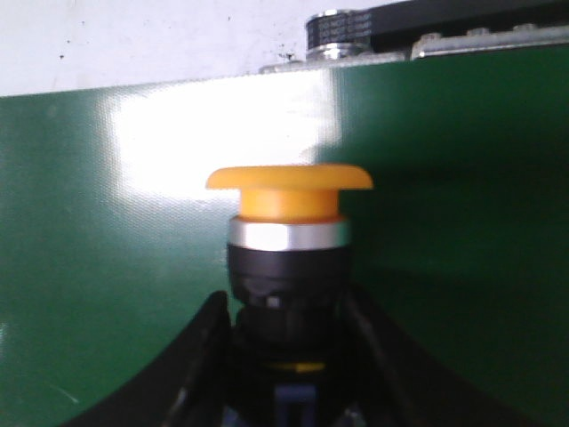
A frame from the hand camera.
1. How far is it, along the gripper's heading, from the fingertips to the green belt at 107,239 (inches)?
Around 2.0 inches forward.
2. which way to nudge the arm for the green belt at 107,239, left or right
Left, that's it.
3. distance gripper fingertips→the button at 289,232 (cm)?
Close to 3.7 centimetres.
